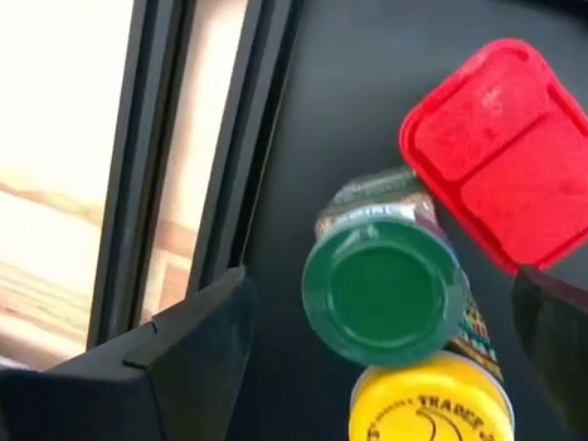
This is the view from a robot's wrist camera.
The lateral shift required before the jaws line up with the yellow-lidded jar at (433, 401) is 15 mm to the right.
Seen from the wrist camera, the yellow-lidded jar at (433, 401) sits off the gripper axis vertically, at 34 mm down.
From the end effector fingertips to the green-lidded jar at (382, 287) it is 1 mm.
